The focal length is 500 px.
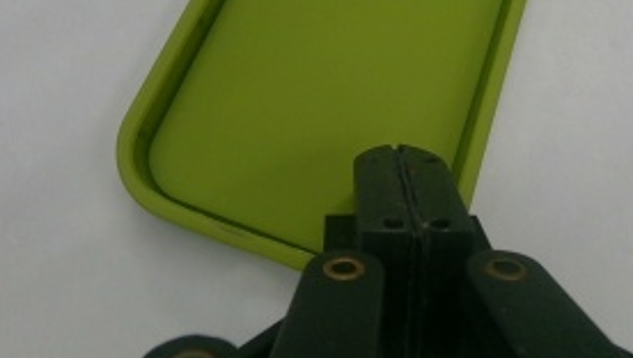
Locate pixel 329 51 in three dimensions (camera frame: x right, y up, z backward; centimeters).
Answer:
(0.3, 3.0, -11.5)

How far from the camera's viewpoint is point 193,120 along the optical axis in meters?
0.11

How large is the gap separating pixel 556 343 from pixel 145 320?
0.09m

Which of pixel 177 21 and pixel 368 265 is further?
pixel 177 21

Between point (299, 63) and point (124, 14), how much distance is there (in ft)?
0.16

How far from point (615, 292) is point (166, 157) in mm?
109

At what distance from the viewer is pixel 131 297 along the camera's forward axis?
0.365 feet

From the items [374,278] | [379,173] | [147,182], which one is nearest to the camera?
[374,278]

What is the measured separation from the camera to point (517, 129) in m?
0.12

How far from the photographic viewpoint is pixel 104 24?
12.7 centimetres

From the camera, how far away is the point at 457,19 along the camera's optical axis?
0.12m

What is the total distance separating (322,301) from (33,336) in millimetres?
78

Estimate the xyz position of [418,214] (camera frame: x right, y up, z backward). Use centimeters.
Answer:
(1.6, -0.5, -7.6)

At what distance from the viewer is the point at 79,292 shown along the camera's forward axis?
11.1 cm

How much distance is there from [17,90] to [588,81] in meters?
0.14

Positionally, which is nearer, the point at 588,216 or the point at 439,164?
the point at 439,164

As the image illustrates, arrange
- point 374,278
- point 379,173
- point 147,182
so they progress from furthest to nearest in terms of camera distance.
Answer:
point 147,182, point 379,173, point 374,278

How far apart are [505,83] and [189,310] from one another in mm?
96

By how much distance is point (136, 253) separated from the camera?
0.11 metres

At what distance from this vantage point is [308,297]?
6.3 cm

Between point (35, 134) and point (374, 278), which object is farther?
point (35, 134)

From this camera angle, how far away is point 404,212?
77mm

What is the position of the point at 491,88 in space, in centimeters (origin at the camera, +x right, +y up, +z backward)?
(4.4, 2.2, -12.0)
